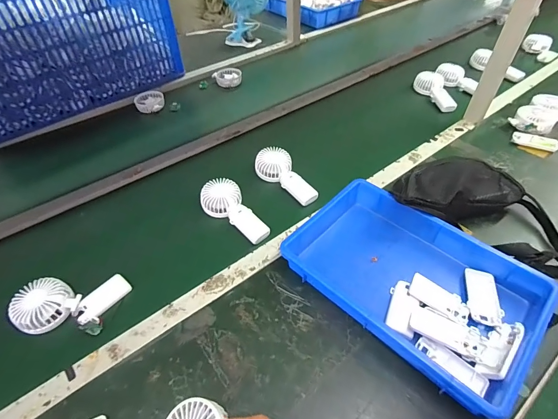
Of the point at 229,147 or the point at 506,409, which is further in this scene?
the point at 229,147

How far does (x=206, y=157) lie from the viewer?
2.855 feet

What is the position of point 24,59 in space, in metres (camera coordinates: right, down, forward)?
(-0.691, -0.406, 0.856)

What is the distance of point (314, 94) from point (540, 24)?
154.5 cm

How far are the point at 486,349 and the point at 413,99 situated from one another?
83.4cm

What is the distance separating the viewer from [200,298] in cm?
56.5

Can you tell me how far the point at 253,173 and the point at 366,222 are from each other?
0.304 meters

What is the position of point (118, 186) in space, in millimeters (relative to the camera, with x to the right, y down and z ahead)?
(-388, -56, 776)

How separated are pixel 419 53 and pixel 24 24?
1353mm

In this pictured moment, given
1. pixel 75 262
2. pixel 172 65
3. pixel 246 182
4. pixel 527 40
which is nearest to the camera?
pixel 75 262

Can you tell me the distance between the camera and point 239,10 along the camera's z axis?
130.1 centimetres

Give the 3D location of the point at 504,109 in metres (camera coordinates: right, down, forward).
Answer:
(0.675, -0.299, 0.970)

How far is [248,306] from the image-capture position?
0.558m

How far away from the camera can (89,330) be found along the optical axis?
0.534 meters

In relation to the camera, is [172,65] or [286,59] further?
[286,59]

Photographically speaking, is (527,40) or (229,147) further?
(527,40)

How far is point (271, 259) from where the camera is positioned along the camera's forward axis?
0.616m

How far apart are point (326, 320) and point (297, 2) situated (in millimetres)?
1268

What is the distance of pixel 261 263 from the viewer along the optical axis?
0.609m

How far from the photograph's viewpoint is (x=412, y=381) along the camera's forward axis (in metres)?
0.476

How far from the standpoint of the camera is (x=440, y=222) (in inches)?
23.40

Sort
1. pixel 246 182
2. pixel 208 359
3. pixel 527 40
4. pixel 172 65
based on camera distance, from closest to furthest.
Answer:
pixel 208 359 → pixel 246 182 → pixel 172 65 → pixel 527 40

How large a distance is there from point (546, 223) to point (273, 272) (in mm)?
537
